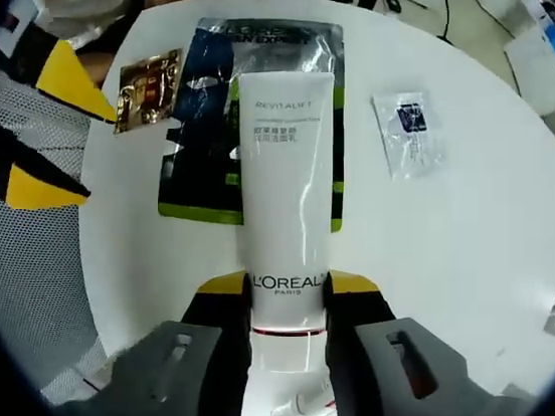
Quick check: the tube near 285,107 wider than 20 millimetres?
yes
